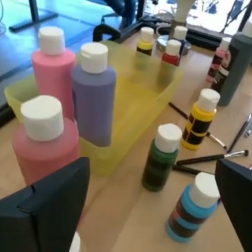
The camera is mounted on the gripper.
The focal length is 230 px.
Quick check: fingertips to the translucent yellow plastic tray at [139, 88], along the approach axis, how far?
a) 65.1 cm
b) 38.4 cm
b
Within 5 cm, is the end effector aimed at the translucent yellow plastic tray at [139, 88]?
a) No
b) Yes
b
